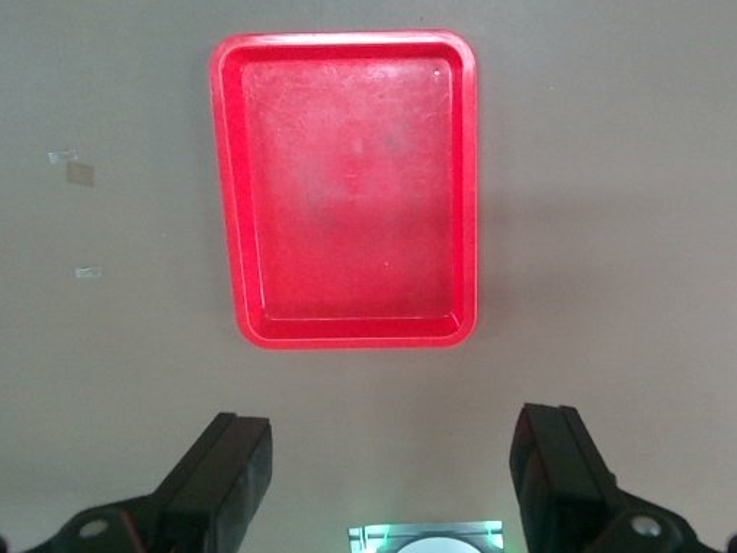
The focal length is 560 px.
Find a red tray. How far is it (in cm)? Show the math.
Pixel: (346, 131)
Edges: (342, 33), (346, 346)
Size in the image = sqrt((346 - 342)^2 + (346 - 33)^2) = 313 px
Actual size ≈ 32.8 cm
Distance = focal length * actual size / size in the image = 560 * 32.8 / 313 = 58.7 cm
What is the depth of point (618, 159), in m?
0.598
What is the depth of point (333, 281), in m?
0.635
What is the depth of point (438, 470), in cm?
70.0
